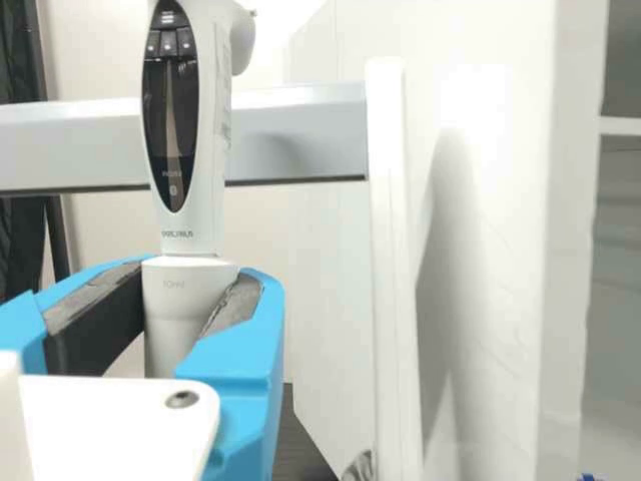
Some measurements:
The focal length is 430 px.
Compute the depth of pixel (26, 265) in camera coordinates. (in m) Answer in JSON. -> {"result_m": 1.076}
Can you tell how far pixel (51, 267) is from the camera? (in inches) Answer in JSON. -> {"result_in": 42.6}
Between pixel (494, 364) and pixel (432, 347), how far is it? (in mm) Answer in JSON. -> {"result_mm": 54}
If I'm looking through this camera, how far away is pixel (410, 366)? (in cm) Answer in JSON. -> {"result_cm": 20.5}
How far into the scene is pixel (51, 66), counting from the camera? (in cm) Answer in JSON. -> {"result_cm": 103.0}
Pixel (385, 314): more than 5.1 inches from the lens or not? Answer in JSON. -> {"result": true}
